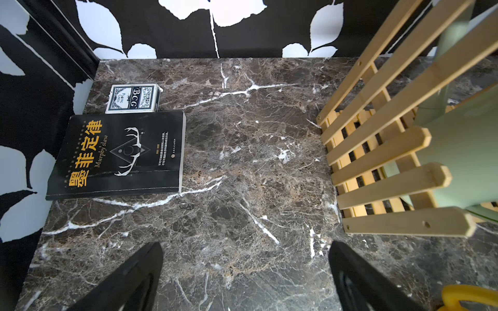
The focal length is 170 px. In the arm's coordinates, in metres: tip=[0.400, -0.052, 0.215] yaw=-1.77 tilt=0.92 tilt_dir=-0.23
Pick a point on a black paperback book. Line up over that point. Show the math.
Black paperback book: at (122, 152)
Spot straight below the gripper: (239, 243)
Offset right in the image ~ -0.208 m
Offset up in the image ~ 0.136 m
Image right, in the arm's axes = (cos(yaw), sin(yaw)) = (cos(-1.77), sin(-1.77)) = (-0.198, -0.980)
Image up, in the arm's axes = (-sin(yaw), cos(yaw)) = (0.980, -0.198)
Move = offset right * image right + offset up * image up = -0.208 * (-0.198, -0.980) + 0.136 * (0.980, -0.198) = (0.174, 0.177) m
Goal = tip + move = (0.400, -0.052) + (0.174, 0.177) = (0.574, 0.125) m
Length of the move = sqrt(0.174**2 + 0.177**2) = 0.248 m
Lined up already (within 0.02 m)? 0.248 >= 0.02, so no
